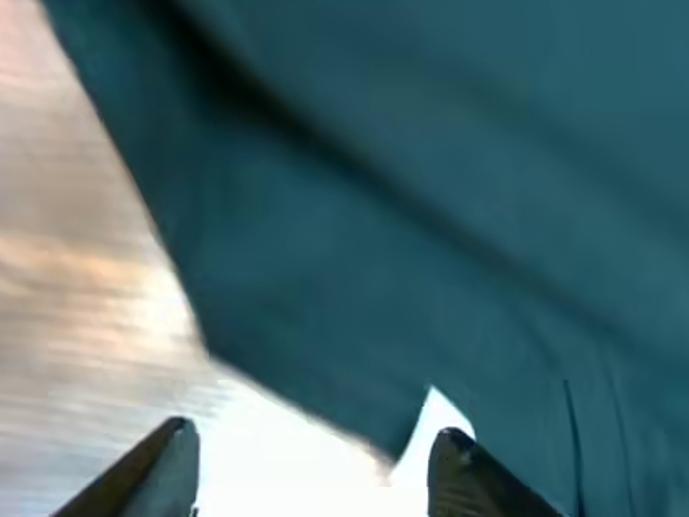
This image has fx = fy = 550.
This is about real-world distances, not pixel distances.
1. Next, the distance between the spot at pixel (214, 320) and the spot at pixel (372, 317). Roughly is fine.
57 mm or so.
2. From where this photo was taken, how far away is the spot at pixel (377, 467)? Roughly is fine.
Looks like 205 mm.
3. Tell me the distance between the spot at pixel (377, 467) and the spot at pixel (44, 163). Roughly is fine.
158 mm
4. How far does the camera sit from the spot at pixel (372, 317)? Roughly is fine.
201 mm from the camera.
